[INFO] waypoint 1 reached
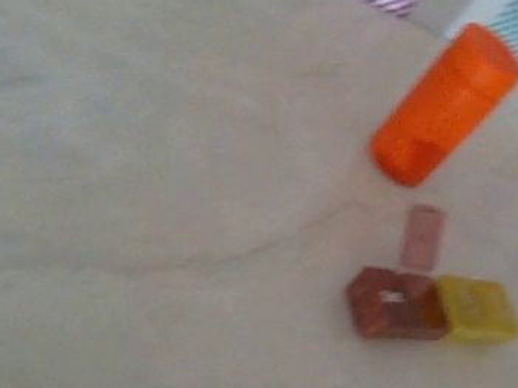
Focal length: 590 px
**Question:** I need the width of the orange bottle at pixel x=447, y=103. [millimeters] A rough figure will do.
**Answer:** 48 mm.

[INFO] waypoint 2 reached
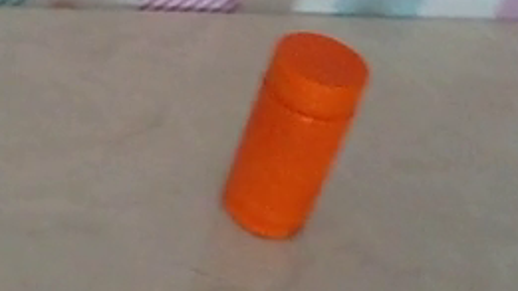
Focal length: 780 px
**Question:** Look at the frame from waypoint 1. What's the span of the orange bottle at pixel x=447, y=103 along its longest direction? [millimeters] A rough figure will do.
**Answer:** 114 mm.

